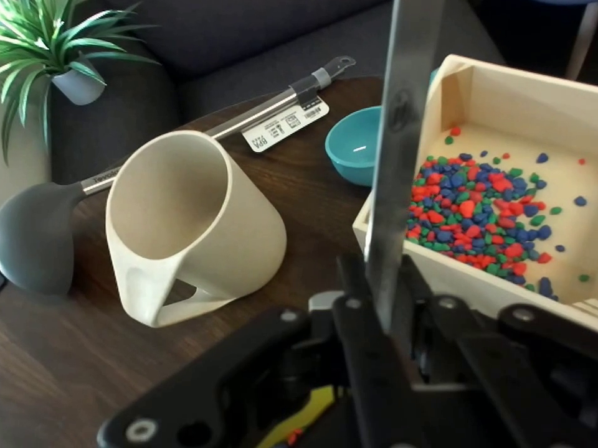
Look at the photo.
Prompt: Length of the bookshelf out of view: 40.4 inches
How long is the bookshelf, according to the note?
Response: The bookshelf is 40.4 inches long.

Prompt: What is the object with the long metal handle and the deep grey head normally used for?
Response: Serving soup or other liquids

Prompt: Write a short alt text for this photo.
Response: A gripper reaches over a dark wooden table with household items and a box of colourful pebbles.

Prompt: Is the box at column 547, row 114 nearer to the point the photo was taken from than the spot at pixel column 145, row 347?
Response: yes

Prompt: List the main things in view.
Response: Mug, ladle, small bowl, box of coloured pebbles, potted plant, sofa, gripper

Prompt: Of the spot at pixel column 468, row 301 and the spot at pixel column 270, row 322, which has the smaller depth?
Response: The spot at pixel column 270, row 322 is in front.

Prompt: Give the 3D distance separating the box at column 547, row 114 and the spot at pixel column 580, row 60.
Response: Somewhere around 81.9 centimeters.

